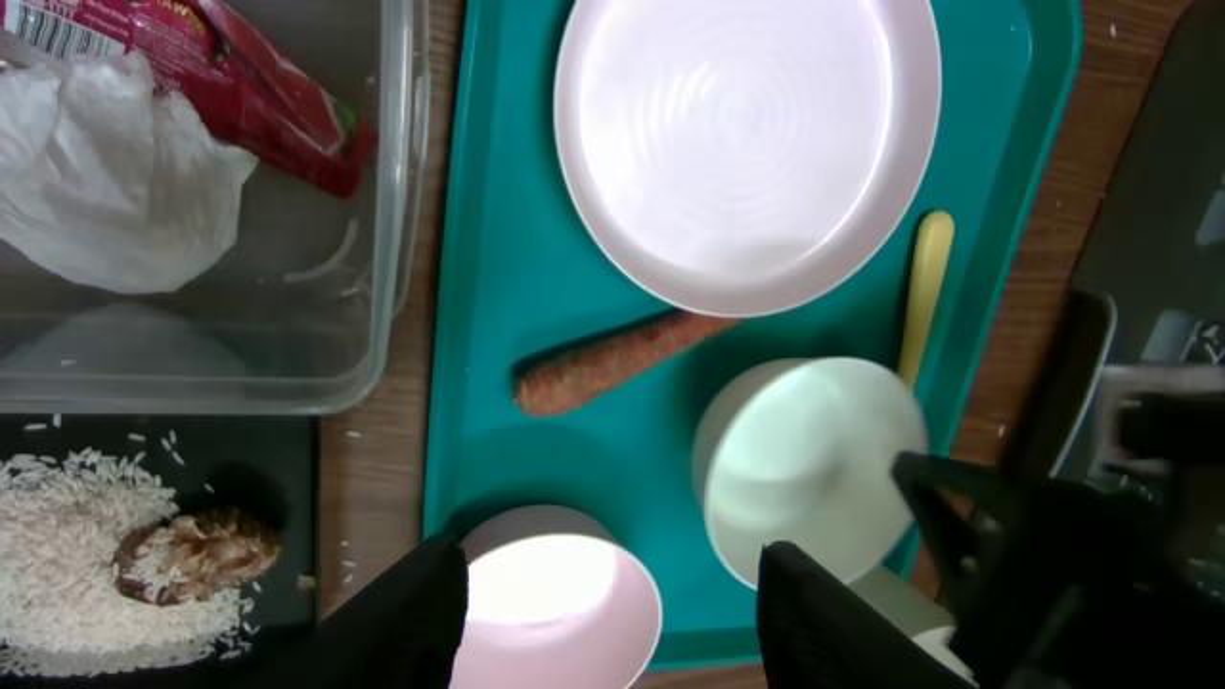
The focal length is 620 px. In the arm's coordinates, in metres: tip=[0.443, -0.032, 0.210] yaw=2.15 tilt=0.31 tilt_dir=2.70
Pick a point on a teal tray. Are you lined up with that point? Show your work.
Teal tray: at (533, 293)
Spot straight below the gripper: (494, 288)
Gap right in the picture: about 0.018 m
Gap up in the picture: about -0.003 m
Picture right, in the arm's axes = (cos(yaw), sin(yaw)) = (cos(2.15), sin(2.15)) = (-0.547, 0.837)
Picture up, in the arm's axes = (-sin(yaw), cos(yaw)) = (-0.837, -0.547)
Move = gap right * picture right + gap up * picture up = 0.018 * (-0.547, 0.837) + (-0.003) * (-0.837, -0.547) = (-0.007, 0.017) m
Target = tip + move = (0.443, -0.032) + (-0.007, 0.017) = (0.436, -0.015) m
Distance to move = sqrt((-0.007)^2 + 0.017^2) = 0.018 m
Lined up (within 0.02 m)? 0.018 < 0.02, so yes
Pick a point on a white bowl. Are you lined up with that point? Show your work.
White bowl: at (810, 423)
Spot straight below the gripper: (494, 288)
Gap right in the picture: about 0.155 m
Gap up in the picture: about -0.070 m
Picture right, in the arm's axes = (cos(yaw), sin(yaw)) = (cos(2.15), sin(2.15)) = (-0.547, 0.837)
Picture up, in the arm's axes = (-sin(yaw), cos(yaw)) = (-0.837, -0.547)
Move = gap right * picture right + gap up * picture up = 0.155 * (-0.547, 0.837) + (-0.070) * (-0.837, -0.547) = (-0.026, 0.168) m
Target = tip + move = (0.443, -0.032) + (-0.026, 0.168) = (0.417, 0.136) m
Distance to move = sqrt((-0.026)^2 + 0.168^2) = 0.170 m
Lined up (within 0.02 m)? 0.170 >= 0.02, so no
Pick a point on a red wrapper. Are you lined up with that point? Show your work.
Red wrapper: at (265, 108)
Spot straight below the gripper: (494, 288)
Gap right in the picture: about -0.082 m
Gap up in the picture: about 0.075 m
Picture right, in the arm's axes = (cos(yaw), sin(yaw)) = (cos(2.15), sin(2.15)) = (-0.547, 0.837)
Picture up, in the arm's axes = (-sin(yaw), cos(yaw)) = (-0.837, -0.547)
Move = gap right * picture right + gap up * picture up = -0.082 * (-0.547, 0.837) + 0.075 * (-0.837, -0.547) = (-0.018, -0.110) m
Target = tip + move = (0.443, -0.032) + (-0.018, -0.110) = (0.425, -0.142) m
Distance to move = sqrt((-0.018)^2 + (-0.110)^2) = 0.111 m
Lined up (within 0.02 m)? 0.111 >= 0.02, so no
